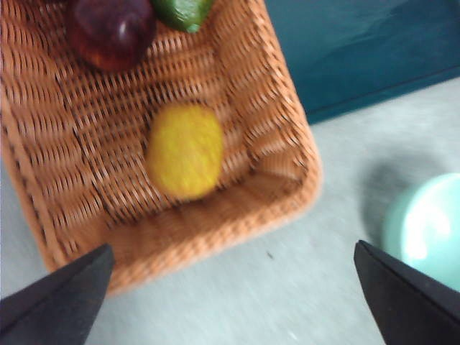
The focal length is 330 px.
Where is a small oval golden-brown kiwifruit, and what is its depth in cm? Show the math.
Position in the image: (185, 151)
Edge pixels: (184, 104), (184, 200)
Apparent span = 200 - 104 = 96 px
Physical span ≈ 7.0 cm
Distance = focal length * physical span / apparent span = 330 * 7.0 / 96 = 24.1 cm
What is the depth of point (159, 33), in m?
0.28
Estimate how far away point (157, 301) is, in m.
0.27
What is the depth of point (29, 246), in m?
0.25
